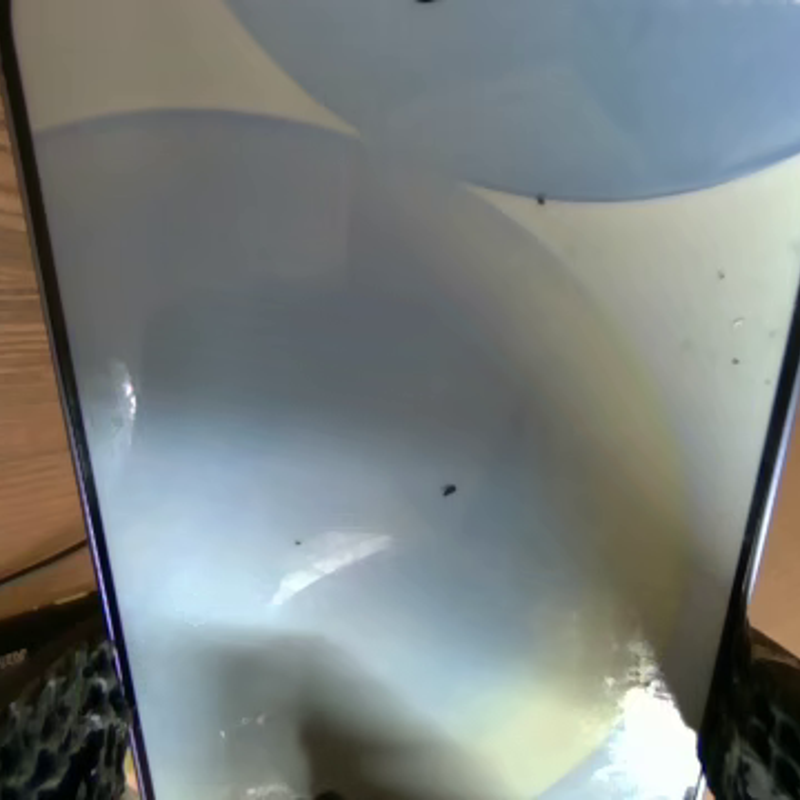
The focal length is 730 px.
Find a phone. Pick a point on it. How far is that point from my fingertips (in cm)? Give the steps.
Where the fingertips would meet: pixel (425, 656), depth ≈ 9.5 cm
Phone: pixel (412, 378), depth ≈ 7.0 cm
Ahead = object depth - fingertip depth = 7.0 - 9.5 = -2.5 cm
Right of the fingertips ≈ -0.1 cm
Down from the fingertips ≈ -3.6 cm
Total distance = sqrt(ahead^2 + right^2 + down^2) = sqrt((-2.5)^2 + (-0.1)^2 + (-3.6)^2) = 4.4 cm
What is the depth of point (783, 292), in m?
0.066
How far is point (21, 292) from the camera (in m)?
0.176
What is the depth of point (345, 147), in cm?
6.2
